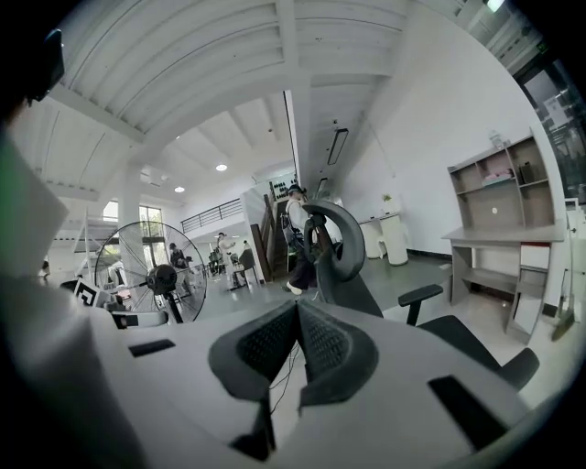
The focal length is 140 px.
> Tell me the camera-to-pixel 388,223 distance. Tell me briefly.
Pixel 388,223 lies at roughly 1.80 m from the camera.
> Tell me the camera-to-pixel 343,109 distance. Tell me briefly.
Pixel 343,109 lies at roughly 1.79 m from the camera.
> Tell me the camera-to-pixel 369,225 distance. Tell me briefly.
Pixel 369,225 lies at roughly 2.38 m from the camera.
